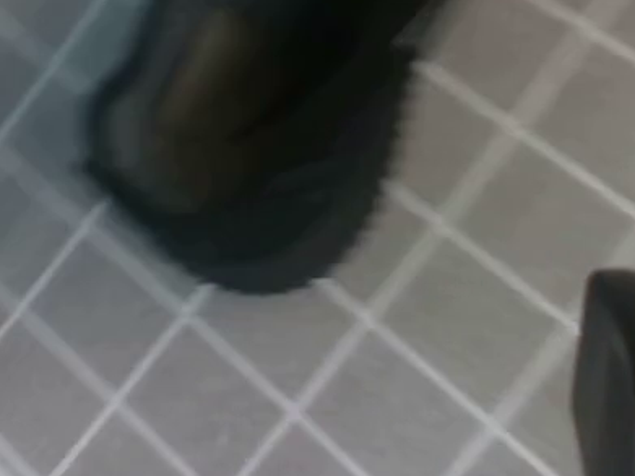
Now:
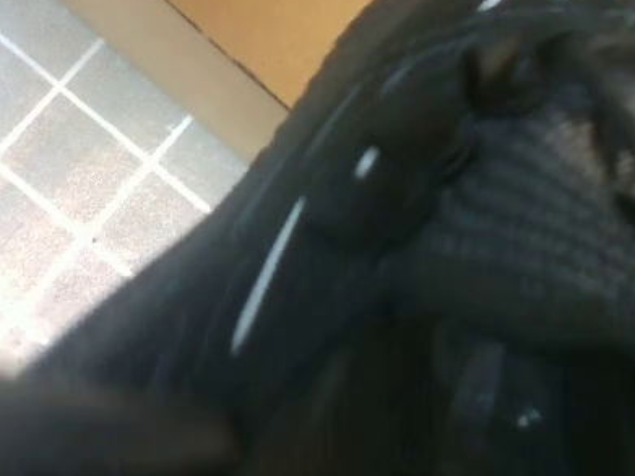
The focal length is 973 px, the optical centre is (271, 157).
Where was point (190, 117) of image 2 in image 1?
out of view
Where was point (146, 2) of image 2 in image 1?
out of view
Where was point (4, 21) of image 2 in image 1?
out of view
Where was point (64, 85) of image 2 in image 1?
out of view
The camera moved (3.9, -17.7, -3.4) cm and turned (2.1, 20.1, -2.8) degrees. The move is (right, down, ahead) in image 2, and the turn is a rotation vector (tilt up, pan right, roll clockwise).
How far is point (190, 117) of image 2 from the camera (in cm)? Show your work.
In image 1: out of view, so can't triangulate
Depth by eye: about 39.4 cm
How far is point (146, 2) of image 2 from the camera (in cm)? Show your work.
In image 1: out of view, so can't triangulate
Depth by eye: about 28.6 cm
